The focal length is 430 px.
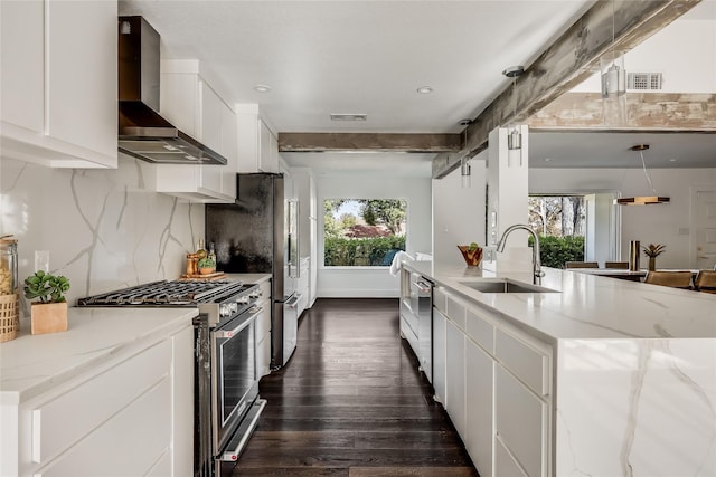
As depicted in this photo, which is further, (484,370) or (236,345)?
(236,345)

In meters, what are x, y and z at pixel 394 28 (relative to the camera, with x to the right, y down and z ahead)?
(0.21, -1.19, 2.46)

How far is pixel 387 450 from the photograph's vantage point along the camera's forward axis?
7.95 feet

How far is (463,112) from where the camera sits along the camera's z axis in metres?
4.21

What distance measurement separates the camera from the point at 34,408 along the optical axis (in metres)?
0.97

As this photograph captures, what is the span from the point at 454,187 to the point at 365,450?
4.74 meters

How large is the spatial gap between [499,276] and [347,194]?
545 cm

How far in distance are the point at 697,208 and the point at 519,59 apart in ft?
23.3

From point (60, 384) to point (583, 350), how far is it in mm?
1399

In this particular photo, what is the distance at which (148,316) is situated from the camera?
175cm

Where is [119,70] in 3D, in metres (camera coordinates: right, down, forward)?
(-1.17, -0.83, 2.13)

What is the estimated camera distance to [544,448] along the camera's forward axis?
4.41ft

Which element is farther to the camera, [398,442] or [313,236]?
[313,236]

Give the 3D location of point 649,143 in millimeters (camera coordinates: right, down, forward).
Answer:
(3866, -1262, 5742)

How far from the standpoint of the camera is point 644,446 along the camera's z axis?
4.16 ft

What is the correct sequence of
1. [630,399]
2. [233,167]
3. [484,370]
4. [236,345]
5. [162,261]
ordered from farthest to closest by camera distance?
1. [233,167]
2. [162,261]
3. [236,345]
4. [484,370]
5. [630,399]

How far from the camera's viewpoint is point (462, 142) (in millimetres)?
5043

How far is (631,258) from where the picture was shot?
5.55m

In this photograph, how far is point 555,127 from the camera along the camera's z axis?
3.85 m

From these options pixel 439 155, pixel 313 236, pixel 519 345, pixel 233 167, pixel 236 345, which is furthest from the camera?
pixel 313 236

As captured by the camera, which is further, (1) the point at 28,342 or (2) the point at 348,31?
(2) the point at 348,31

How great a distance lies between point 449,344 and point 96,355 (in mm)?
2010

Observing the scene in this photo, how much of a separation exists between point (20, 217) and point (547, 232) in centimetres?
893
